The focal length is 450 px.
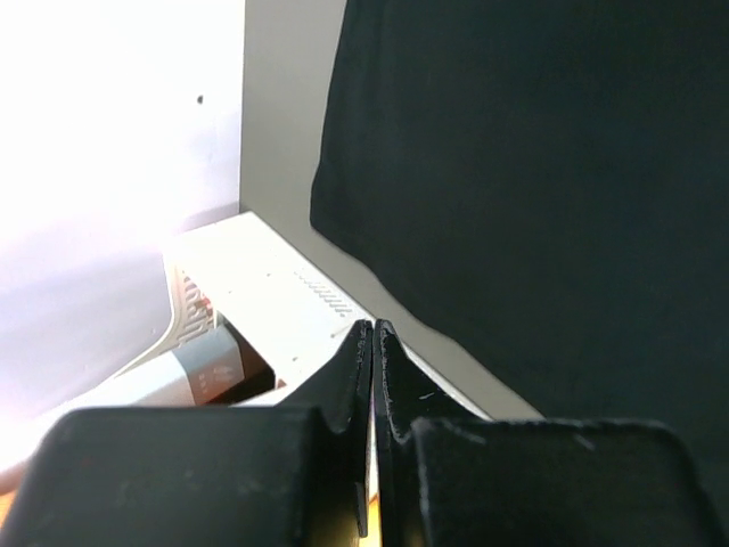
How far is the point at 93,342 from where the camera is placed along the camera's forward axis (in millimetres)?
416

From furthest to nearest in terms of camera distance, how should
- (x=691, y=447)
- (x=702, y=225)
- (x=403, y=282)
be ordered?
1. (x=403, y=282)
2. (x=691, y=447)
3. (x=702, y=225)

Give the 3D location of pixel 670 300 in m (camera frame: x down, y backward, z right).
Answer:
(0.011, -0.194, 0.132)

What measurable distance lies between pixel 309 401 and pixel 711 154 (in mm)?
175

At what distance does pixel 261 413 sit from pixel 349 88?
274 millimetres

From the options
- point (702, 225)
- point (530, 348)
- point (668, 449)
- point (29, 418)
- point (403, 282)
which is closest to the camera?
point (668, 449)

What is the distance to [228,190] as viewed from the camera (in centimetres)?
41.7

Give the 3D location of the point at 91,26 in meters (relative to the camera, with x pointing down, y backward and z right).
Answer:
(-0.150, -0.266, -0.169)

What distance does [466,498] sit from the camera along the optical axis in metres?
0.03

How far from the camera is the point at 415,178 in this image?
0.879 ft

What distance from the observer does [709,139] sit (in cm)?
16.3

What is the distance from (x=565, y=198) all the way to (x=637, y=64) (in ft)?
0.20

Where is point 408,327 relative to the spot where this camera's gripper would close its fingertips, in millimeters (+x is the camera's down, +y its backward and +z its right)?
(20, -177, 27)

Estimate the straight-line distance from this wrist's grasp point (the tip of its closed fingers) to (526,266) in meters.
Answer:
0.12

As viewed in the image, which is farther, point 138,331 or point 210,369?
point 138,331

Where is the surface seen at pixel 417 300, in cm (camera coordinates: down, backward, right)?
(1.8, -30.8, 3.3)

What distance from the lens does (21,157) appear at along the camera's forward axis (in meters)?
0.28

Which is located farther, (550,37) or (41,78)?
(41,78)

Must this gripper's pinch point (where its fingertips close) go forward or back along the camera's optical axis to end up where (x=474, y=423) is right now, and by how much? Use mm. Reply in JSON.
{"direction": "back", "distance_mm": 115}

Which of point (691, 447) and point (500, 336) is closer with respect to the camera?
point (691, 447)

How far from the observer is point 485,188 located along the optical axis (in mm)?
237

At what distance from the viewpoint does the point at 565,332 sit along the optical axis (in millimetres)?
237

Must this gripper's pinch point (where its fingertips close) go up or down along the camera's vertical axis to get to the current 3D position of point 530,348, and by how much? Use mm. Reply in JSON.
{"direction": "down", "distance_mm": 24}

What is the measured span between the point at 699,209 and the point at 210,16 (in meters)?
0.32

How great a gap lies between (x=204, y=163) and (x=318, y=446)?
0.39 meters

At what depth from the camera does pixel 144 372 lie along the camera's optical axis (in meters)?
0.30

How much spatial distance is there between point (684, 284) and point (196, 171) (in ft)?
1.17
